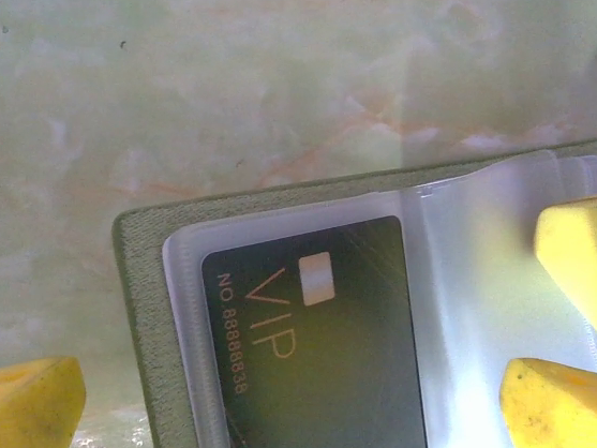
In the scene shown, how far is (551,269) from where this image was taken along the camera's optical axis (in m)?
0.120

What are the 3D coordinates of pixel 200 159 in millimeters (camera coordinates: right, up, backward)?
(-27, 18, -116)

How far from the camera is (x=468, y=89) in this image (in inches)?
5.18

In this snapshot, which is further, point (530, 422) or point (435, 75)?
point (435, 75)

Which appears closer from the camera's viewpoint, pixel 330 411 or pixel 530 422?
pixel 530 422

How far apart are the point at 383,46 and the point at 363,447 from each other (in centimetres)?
11.3

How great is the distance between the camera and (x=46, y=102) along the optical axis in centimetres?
10.7

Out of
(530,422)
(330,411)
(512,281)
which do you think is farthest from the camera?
(512,281)

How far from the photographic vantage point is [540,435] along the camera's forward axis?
3.24 inches

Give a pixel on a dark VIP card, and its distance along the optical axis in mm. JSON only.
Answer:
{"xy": [318, 371], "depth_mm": 106}

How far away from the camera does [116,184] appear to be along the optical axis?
0.111 metres

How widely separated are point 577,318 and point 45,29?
17.5 cm

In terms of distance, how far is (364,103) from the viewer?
125 mm

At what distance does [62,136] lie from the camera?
10.8cm

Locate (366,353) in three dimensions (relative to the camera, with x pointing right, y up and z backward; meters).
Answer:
(0.017, -0.034, -0.110)

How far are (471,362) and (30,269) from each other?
125 mm

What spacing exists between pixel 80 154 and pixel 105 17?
1.45 inches

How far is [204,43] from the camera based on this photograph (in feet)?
0.375
